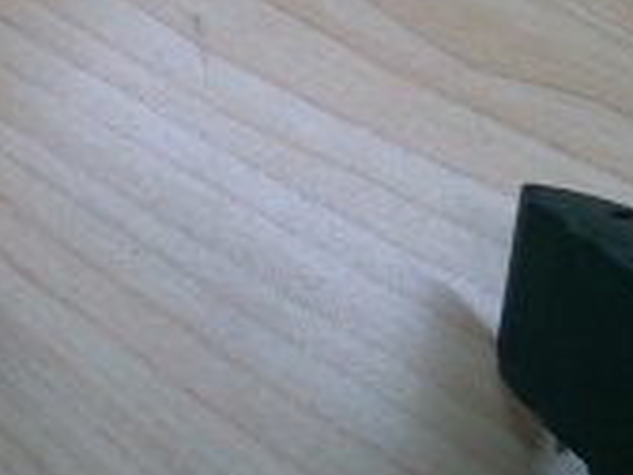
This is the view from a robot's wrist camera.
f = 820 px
Given the point at (190, 122) and the point at (77, 446), the farther one from the lens is the point at (190, 122).
The range from the camera to the point at (476, 35) is 13.4 cm.
The range from the camera to the point at (442, 99) is 12.8 cm.
The distance from the camera to the point at (20, 231) is 10.4 cm.
Relative to the camera, the point at (28, 292) sits at a depth of 10.1 cm.
The range from the camera to the point at (84, 43) is 11.9 cm.
The point at (28, 292) lies at a distance from the point at (476, 35) of about 7.9 cm.
